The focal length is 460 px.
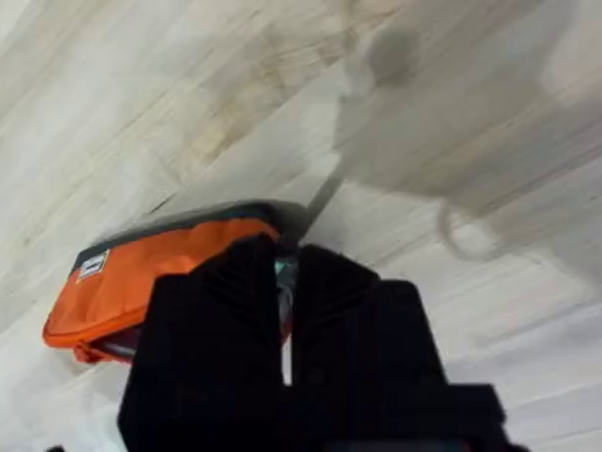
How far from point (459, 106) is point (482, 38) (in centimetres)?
3.9

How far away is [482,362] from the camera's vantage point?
13.62 inches

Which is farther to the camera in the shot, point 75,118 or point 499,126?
point 75,118

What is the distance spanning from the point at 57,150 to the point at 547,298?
403mm

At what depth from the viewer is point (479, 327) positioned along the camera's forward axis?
0.336 m

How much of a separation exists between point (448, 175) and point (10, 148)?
380mm

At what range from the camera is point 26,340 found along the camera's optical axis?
1.692 feet

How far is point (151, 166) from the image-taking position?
0.369m

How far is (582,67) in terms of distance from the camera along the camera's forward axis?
256mm

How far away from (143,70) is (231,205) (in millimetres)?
120

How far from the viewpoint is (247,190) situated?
35.0cm

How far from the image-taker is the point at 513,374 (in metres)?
0.343

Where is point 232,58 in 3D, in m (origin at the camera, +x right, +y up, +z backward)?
(-0.047, 0.116, -0.313)

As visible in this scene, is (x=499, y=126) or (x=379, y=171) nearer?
(x=499, y=126)

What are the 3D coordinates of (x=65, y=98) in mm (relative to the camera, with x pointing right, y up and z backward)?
(-194, 105, -369)

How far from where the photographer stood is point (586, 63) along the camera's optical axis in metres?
0.255

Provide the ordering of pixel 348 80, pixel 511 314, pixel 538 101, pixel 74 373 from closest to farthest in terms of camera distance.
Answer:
pixel 538 101 < pixel 348 80 < pixel 511 314 < pixel 74 373
